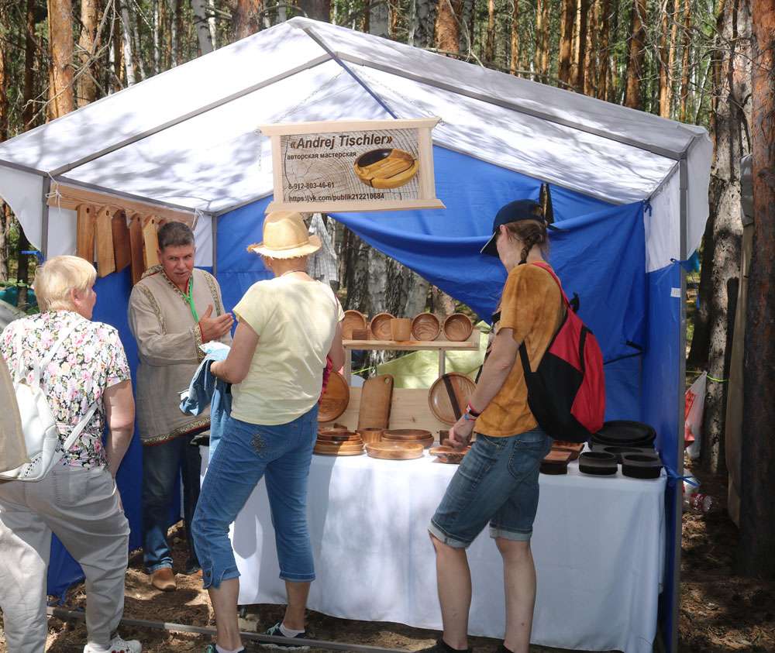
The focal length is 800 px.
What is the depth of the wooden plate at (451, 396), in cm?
379.9
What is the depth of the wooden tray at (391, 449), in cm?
320.5
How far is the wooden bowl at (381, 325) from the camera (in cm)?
473.8
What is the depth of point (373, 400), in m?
3.822
